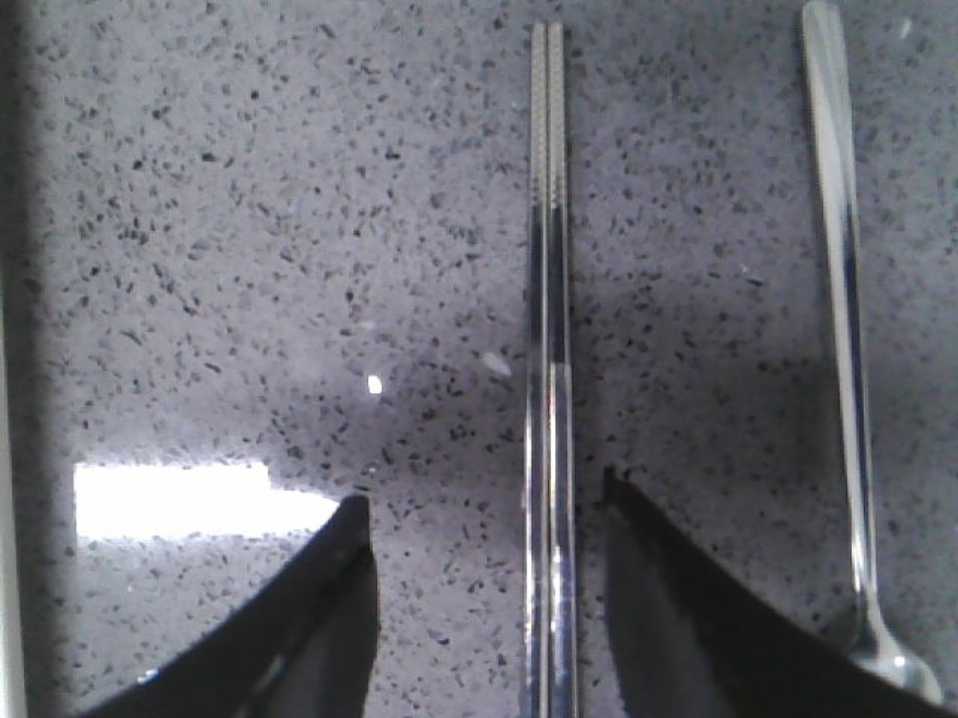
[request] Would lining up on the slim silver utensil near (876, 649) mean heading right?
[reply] Yes.
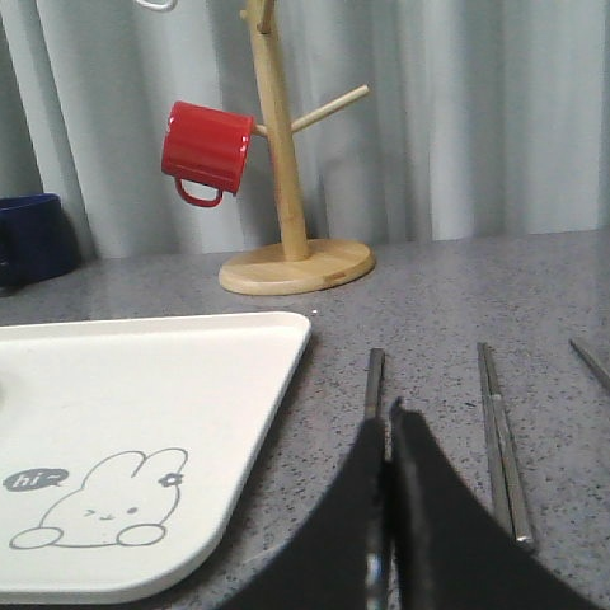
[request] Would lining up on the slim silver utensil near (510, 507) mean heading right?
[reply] Yes.
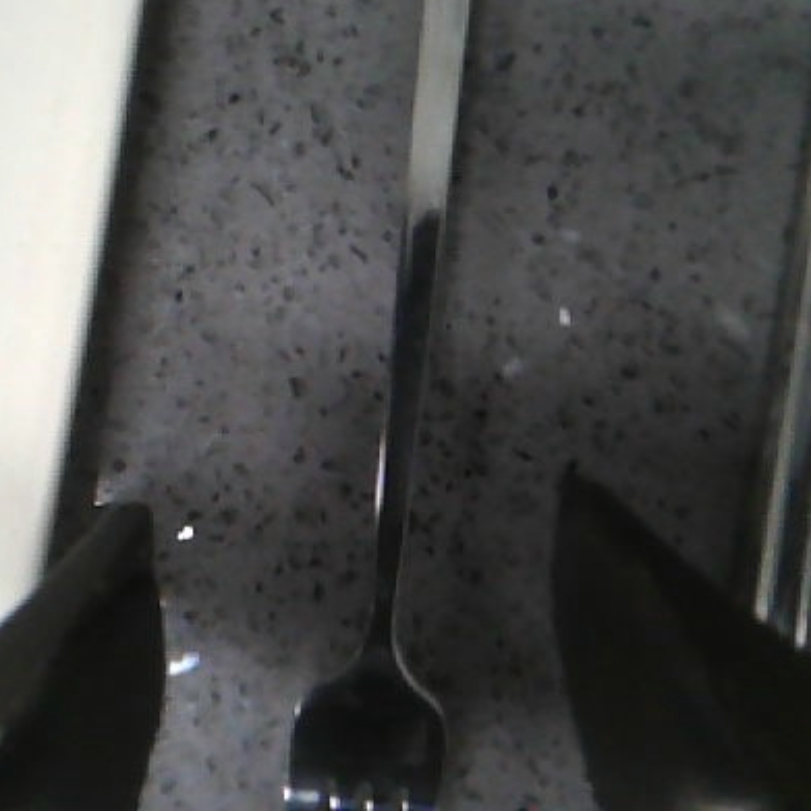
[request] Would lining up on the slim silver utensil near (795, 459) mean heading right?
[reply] Yes.
